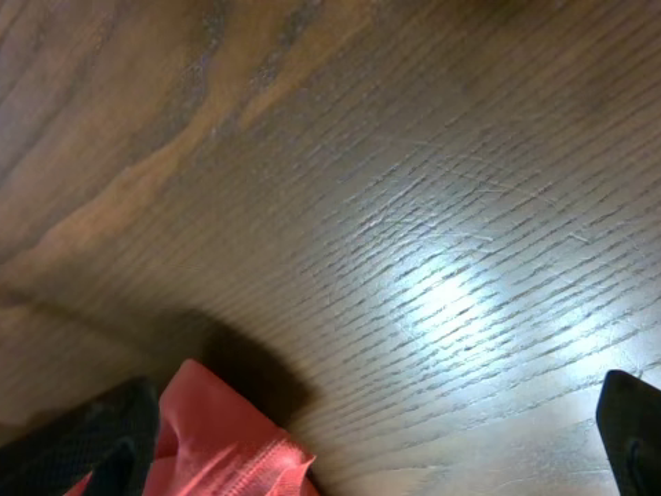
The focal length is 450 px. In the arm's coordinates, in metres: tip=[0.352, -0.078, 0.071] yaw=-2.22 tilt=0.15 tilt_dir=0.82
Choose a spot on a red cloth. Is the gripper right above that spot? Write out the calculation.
Red cloth: at (227, 453)
Spot straight below the gripper: (409, 252)
Gap right in the picture ≈ -0.070 m
Gap up in the picture ≈ -0.080 m
Picture right, in the arm's axes = (cos(yaw), sin(yaw)) = (cos(-2.22), sin(-2.22)) = (-0.605, -0.797)
Picture up, in the arm's axes = (-sin(yaw), cos(yaw)) = (0.797, -0.605)
Move = gap right × picture right + gap up × picture up = -0.070 × (-0.605, -0.797) + (-0.080) × (0.797, -0.605) = (-0.021, 0.104) m
Goal = tip + move = (0.352, -0.078) + (-0.021, 0.104) = (0.331, 0.026) m
Length of the move = √((-0.021)² + 0.104²) = 0.106 m
Lined up (within 0.02 m)? 0.106 ≥ 0.02, so no
